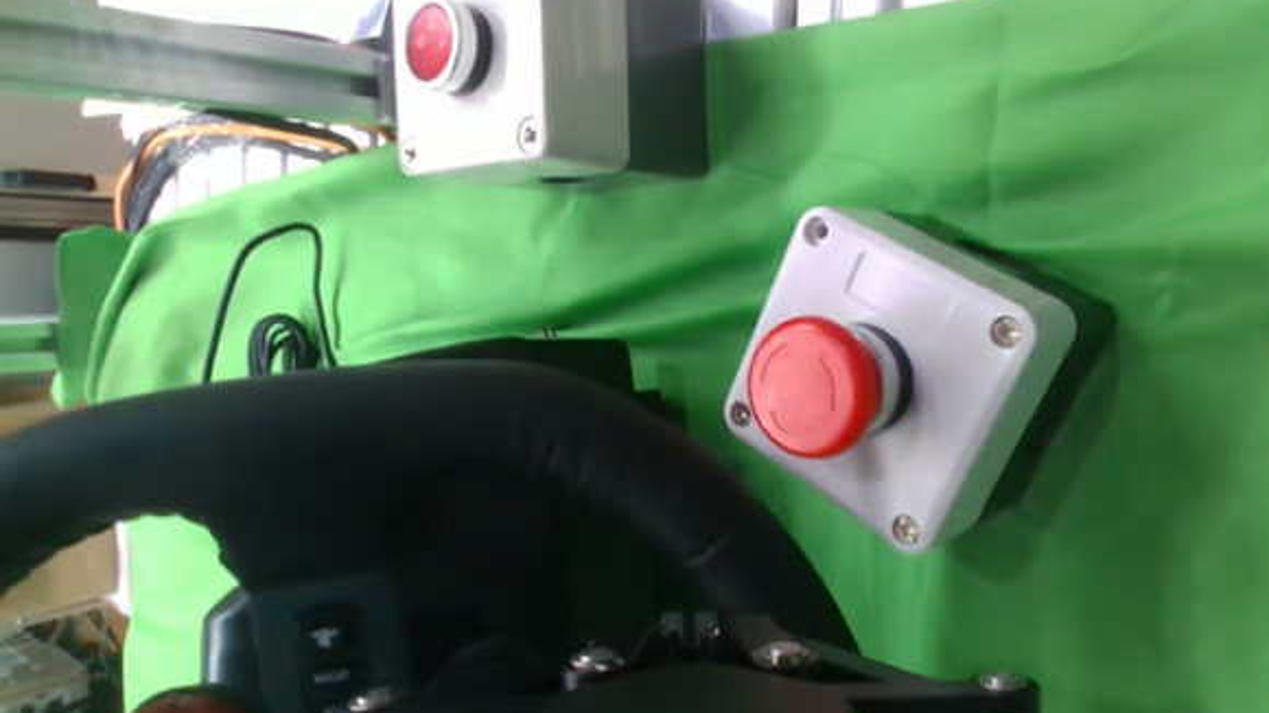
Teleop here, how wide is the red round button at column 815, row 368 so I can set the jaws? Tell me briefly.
Approximately 33 millimeters.

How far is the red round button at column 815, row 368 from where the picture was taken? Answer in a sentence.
The red round button at column 815, row 368 sits about 229 millimeters away.

